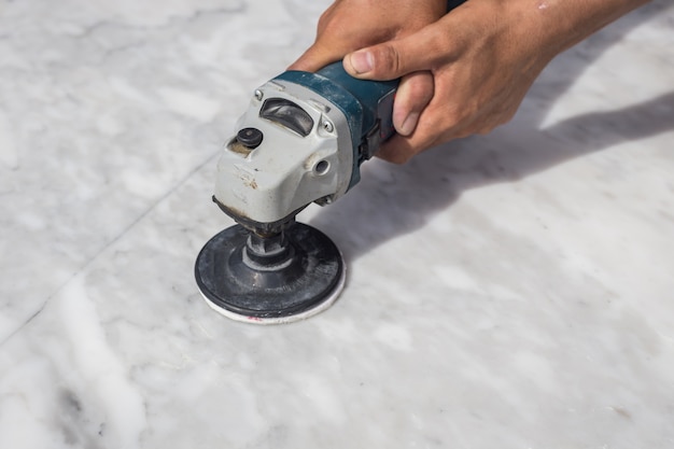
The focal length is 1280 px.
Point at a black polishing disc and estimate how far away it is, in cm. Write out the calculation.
Position in the image: (272, 280)
Edges: (196, 278), (345, 274)
Span in the image = √((345 - 196)² + (278 - 274)²) = 149 px
Physical span ≈ 10.0 cm
Depth = focal length × physical span / span in the image = 1280 × 10.0 / 149 = 85.9 cm
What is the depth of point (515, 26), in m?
0.897
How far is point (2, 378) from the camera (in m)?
0.804
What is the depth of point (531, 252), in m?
0.927
